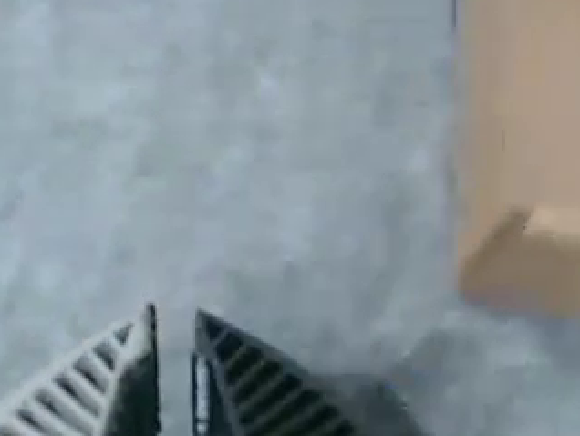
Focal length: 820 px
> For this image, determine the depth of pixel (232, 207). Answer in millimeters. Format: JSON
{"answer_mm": 193}
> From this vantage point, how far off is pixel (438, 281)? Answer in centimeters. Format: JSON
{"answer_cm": 19.4}
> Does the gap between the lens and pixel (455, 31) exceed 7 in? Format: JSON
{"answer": true}
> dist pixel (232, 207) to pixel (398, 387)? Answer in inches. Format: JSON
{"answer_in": 2.2}
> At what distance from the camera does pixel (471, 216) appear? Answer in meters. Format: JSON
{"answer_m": 0.194}
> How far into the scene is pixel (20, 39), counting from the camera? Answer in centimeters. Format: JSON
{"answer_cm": 20.3}
